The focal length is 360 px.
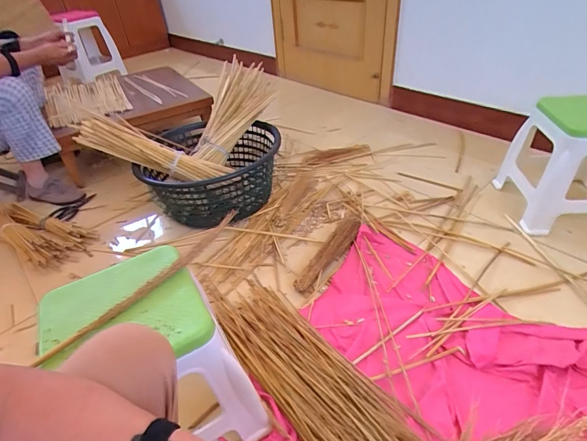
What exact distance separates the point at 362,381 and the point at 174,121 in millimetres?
1307

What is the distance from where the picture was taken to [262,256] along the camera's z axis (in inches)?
43.92

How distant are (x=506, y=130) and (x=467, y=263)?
1.196m

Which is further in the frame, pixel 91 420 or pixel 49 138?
pixel 49 138

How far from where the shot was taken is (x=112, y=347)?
371 millimetres

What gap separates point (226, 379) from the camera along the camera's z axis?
1.946 feet

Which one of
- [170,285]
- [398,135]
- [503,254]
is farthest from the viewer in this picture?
[398,135]

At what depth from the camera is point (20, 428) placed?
0.910 feet

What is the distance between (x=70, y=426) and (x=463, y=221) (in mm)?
1152

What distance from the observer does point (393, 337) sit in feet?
2.772

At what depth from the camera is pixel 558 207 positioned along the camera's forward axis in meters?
1.034

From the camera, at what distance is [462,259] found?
3.357 ft

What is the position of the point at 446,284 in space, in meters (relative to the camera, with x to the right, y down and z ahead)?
(0.406, 0.170, 0.953)

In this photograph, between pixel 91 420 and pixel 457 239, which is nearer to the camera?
pixel 91 420

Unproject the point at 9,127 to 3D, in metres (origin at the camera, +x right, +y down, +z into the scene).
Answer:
(-0.958, -0.312, 1.210)

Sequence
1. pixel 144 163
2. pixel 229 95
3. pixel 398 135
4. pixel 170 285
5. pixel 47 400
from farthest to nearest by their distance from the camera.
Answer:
1. pixel 398 135
2. pixel 229 95
3. pixel 144 163
4. pixel 170 285
5. pixel 47 400

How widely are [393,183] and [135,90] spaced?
1333 millimetres

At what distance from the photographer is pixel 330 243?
1044mm

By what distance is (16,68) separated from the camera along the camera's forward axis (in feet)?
4.124

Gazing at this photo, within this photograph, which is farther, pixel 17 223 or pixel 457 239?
pixel 17 223

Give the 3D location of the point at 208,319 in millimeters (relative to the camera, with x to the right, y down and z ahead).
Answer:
(-128, 149, 541)

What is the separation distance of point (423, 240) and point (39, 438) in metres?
1.026

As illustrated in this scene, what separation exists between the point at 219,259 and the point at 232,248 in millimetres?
62
